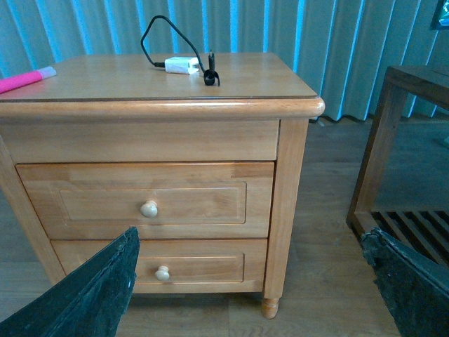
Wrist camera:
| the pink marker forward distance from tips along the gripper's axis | 31.7cm |
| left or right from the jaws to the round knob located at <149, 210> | Left |
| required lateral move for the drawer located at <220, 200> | Left |
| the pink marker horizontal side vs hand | Left |
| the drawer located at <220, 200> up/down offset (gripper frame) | Down 18.4cm |
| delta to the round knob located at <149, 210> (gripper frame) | Left 12.2cm / down 18.8cm / forward 25.5cm |
